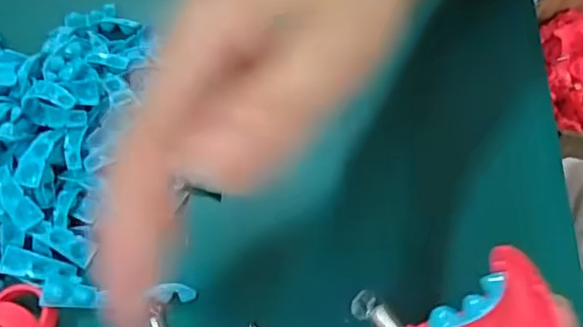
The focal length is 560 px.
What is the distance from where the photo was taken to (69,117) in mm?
261

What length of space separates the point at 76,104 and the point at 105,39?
0.202 feet

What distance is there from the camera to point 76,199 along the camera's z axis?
258 millimetres

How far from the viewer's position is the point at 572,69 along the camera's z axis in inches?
34.64

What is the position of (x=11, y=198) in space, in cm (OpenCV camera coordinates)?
(-11.8, 1.4, 24.7)

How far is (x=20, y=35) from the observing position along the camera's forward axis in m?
0.33

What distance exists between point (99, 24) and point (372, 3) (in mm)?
194

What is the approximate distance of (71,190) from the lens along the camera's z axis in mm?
258

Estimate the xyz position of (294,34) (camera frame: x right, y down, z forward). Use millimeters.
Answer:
(1, -37, 159)

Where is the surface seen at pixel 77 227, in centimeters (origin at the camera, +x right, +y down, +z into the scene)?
(-9.5, 2.8, 25.8)

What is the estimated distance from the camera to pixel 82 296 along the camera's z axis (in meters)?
0.25

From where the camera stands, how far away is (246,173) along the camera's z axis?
13.1 centimetres

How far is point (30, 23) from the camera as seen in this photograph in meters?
0.33

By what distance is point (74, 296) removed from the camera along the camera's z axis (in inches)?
9.63
